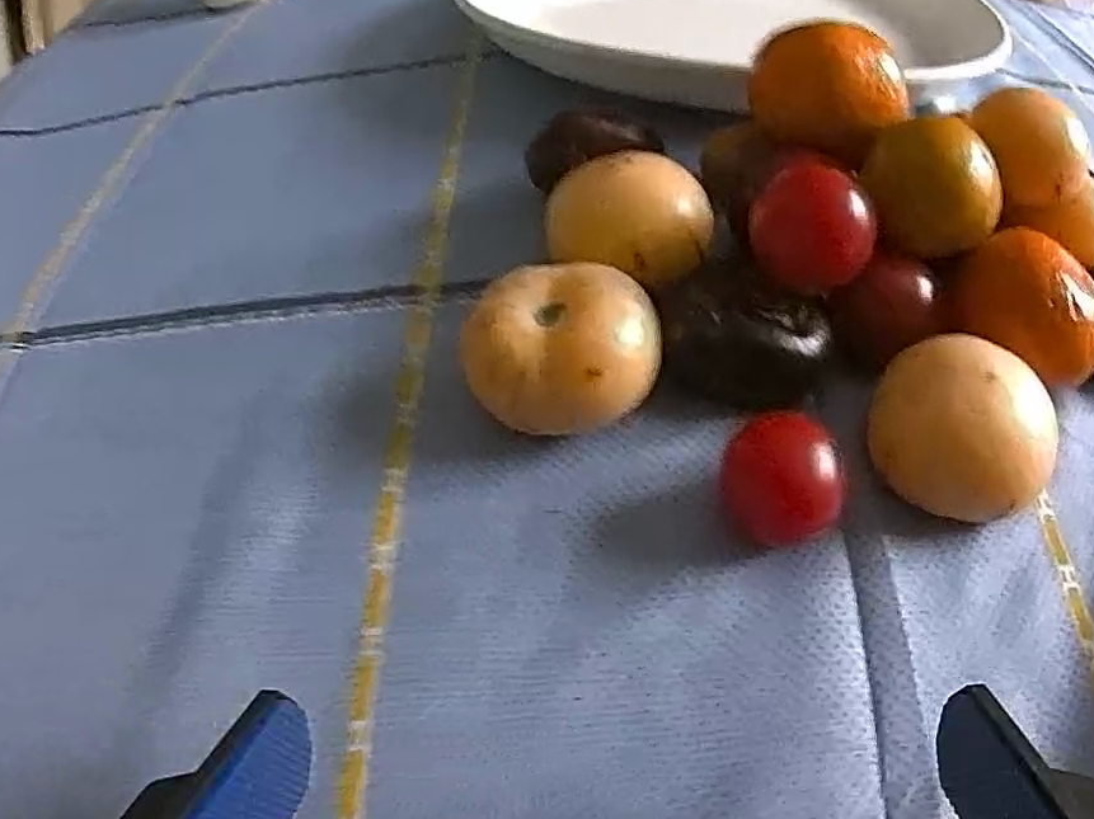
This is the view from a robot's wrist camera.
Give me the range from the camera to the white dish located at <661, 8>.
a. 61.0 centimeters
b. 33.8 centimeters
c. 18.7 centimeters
b
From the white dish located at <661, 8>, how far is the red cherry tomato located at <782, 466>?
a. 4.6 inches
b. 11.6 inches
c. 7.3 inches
b
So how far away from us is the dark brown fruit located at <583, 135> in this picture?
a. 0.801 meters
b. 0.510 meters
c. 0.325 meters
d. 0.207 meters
d
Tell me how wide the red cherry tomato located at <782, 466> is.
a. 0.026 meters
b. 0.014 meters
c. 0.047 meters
a
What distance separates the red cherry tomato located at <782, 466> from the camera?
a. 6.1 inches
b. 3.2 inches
a
